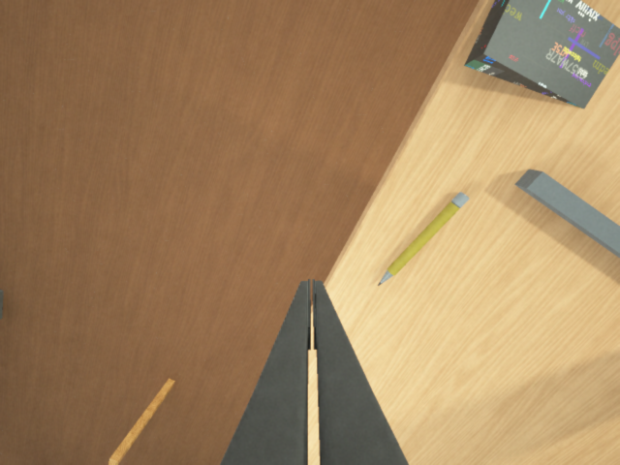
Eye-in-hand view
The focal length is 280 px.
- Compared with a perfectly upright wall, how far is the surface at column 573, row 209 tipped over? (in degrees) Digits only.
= 90
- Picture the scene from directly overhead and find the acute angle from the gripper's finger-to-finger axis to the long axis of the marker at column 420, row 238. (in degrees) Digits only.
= 54
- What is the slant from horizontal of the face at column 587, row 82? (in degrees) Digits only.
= 19
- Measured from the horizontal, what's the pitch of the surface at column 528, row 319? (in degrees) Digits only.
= 0
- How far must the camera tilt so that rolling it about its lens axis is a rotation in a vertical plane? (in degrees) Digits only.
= 70
